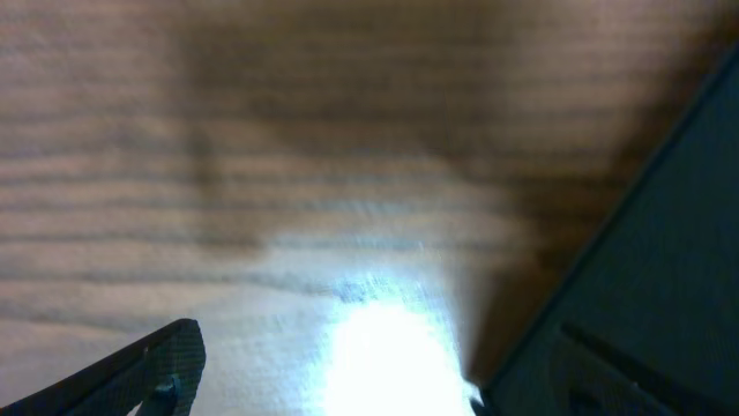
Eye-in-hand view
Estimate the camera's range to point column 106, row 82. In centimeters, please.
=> ~12.5 centimeters.
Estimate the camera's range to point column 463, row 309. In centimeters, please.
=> ~15.1 centimeters.
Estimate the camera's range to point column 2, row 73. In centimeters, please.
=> ~12.2 centimeters.
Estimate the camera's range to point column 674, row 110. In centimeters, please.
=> ~14.2 centimeters.
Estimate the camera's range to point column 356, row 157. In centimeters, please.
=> ~13.6 centimeters.
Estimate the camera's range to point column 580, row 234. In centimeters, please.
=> ~14.8 centimeters.
